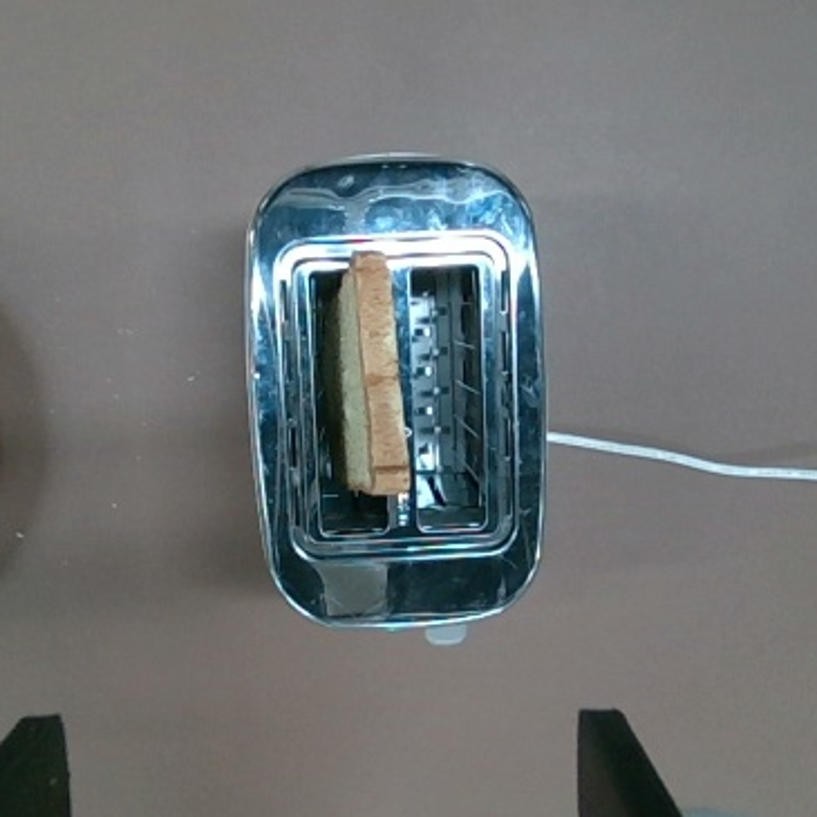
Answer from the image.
left or right from the gripper to the toaster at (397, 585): Right
side shift to align with the toast: 9 millimetres right
gripper advance to level with the toaster: 293 millimetres
